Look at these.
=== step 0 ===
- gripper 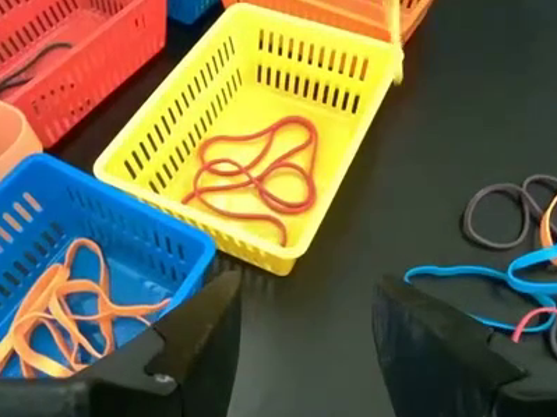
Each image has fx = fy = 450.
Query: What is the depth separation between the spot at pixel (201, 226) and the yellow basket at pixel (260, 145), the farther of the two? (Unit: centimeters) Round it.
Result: 8 cm
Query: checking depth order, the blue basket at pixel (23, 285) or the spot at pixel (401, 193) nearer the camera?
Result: the blue basket at pixel (23, 285)
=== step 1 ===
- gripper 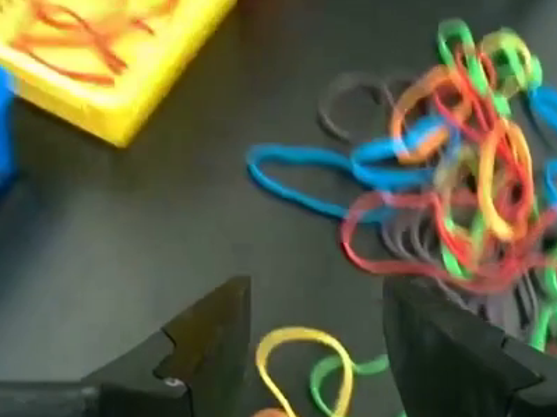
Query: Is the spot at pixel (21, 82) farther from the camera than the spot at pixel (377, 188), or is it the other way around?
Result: the spot at pixel (377, 188)
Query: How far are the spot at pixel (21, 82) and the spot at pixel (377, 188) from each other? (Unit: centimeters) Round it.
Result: 18 cm
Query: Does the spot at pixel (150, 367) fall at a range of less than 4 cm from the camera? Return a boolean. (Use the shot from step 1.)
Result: false
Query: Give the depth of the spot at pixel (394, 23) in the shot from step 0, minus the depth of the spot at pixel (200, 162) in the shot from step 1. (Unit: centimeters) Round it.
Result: 4 cm
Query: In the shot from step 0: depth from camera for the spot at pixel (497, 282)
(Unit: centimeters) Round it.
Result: 25 cm
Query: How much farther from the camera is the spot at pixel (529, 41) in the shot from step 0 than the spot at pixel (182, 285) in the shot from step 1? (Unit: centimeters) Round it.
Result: 16 cm
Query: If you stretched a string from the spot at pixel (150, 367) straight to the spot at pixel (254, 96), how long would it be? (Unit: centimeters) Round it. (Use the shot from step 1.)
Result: 21 cm
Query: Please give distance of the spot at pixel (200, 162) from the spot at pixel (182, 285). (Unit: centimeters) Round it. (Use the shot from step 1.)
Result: 6 cm
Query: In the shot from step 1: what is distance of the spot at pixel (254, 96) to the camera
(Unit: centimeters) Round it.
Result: 25 cm
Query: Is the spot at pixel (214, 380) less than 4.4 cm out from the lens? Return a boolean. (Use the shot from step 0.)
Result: false
